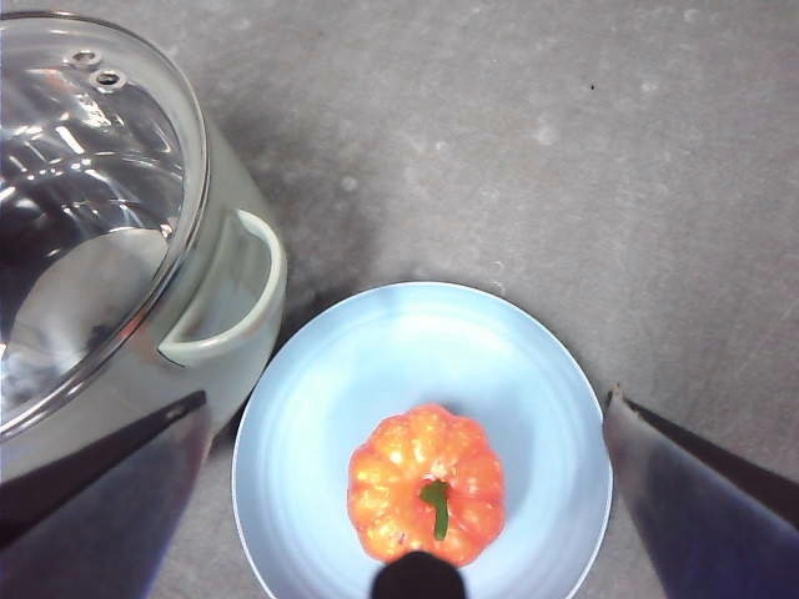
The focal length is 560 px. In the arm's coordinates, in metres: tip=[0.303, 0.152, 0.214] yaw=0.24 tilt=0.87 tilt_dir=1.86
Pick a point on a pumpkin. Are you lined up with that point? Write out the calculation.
Pumpkin: pixel (426, 481)
Where the gripper would land if lowered straight down: (424, 500)
Error right in the picture ≈ 0.000 m
Error up in the picture ≈ 0.009 m
Picture right, in the arm's axes = (cos(yaw), sin(yaw)) = (cos(0.24), sin(0.24)) = (0.971, 0.238)
Picture up, in the arm's axes = (-sin(yaw), cos(yaw)) = (-0.238, 0.971)
Move = error right × picture right + error up × picture up = 0.000 × (0.971, 0.238) + 0.009 × (-0.238, 0.971) = (-0.002, 0.009) m
New position = tip + move = (0.303, 0.152) + (-0.002, 0.009) = (0.301, 0.161) m
Length of the move = √((-0.002)² + 0.009²) = 0.009 m
Lined up (within 0.02 m)? 0.009 < 0.02, so yes
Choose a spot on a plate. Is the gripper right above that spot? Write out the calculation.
Plate: pixel (412, 336)
Where the gripper would land if lowered straight down: (424, 500)
Error right in the picture ≈ -0.008 m
Error up in the picture ≈ 0.105 m
Picture right, in the arm's axes = (cos(yaw), sin(yaw)) = (cos(0.24), sin(0.24)) = (0.971, 0.238)
Picture up, in the arm's axes = (-sin(yaw), cos(yaw)) = (-0.238, 0.971)
Move = error right × picture right + error up × picture up = -0.008 × (0.971, 0.238) + 0.105 × (-0.238, 0.971) = (-0.033, 0.100) m
New position = tip + move = (0.303, 0.152) + (-0.033, 0.100) = (0.270, 0.252) m
Length of the move = √((-0.033)² + 0.100²) = 0.105 m
Lined up (within 0.02 m)? 0.105 ≥ 0.02, so no
